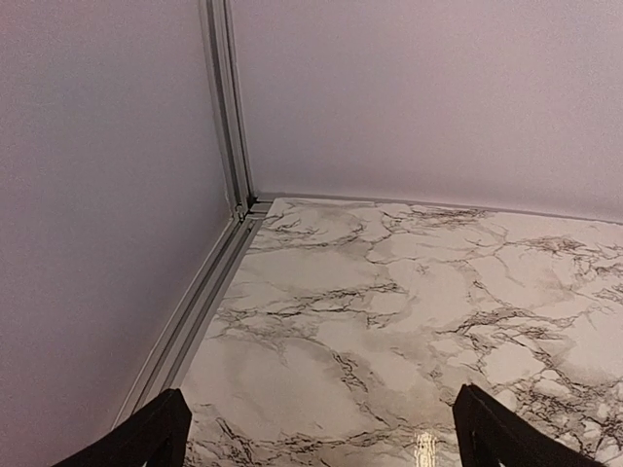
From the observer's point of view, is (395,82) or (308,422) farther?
(395,82)

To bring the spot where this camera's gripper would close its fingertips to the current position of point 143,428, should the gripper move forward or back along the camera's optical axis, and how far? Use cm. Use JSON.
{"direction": "back", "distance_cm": 2.6}

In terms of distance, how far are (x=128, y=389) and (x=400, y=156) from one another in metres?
0.428

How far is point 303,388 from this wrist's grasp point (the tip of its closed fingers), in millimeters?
150

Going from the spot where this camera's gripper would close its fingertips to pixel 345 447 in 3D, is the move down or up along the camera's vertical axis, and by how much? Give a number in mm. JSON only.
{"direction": "down", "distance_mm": 86}

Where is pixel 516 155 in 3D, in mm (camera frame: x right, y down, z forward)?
(279, -120, 394)

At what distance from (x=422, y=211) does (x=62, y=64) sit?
1.375 ft

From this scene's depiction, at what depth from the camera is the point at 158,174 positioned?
30.7cm

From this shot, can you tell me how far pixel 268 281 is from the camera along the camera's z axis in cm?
32.7

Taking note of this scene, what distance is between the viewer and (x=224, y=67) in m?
0.385

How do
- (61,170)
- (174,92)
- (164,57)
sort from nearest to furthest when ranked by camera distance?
(61,170) < (164,57) < (174,92)

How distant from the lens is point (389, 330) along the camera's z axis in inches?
10.66

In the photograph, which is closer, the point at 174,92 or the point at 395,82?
the point at 174,92

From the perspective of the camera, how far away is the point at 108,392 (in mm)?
224

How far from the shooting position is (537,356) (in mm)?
229

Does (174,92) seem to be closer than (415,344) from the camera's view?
No

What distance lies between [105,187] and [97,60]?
4.20 inches

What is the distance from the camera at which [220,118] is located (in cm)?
41.8

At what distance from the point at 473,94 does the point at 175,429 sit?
0.444m

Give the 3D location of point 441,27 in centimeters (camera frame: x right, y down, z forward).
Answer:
(14.9, -25.7, 32.1)

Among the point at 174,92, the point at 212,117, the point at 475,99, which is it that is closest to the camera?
the point at 174,92

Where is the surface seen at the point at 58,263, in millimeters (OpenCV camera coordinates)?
(-185, 16, 185)

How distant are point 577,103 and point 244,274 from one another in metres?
0.487

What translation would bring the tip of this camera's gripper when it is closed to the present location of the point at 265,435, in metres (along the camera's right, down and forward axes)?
(-0.038, 0.083, 0.107)

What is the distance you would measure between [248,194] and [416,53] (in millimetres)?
317

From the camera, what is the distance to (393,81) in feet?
1.230

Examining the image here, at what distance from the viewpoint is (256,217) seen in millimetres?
443
